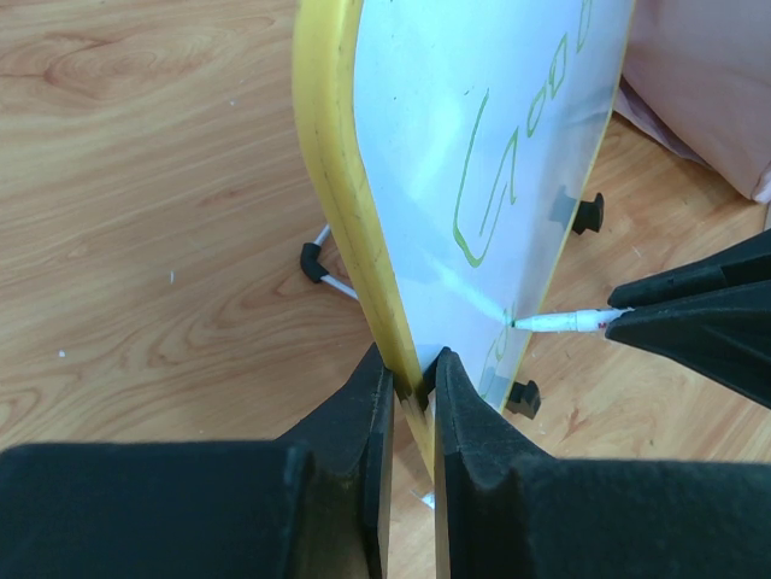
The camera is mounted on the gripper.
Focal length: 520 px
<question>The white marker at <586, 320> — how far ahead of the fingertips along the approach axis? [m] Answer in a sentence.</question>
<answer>Depth-wise, along the approach, the white marker at <586, 320> lies in front of the fingers by 0.060 metres.</answer>
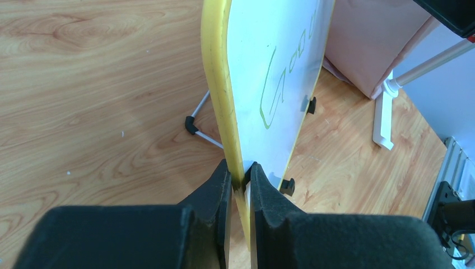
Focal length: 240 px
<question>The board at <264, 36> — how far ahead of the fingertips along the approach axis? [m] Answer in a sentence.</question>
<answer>Depth-wise, along the approach, the board at <264, 36> lies in front of the fingers by 0.020 metres.</answer>
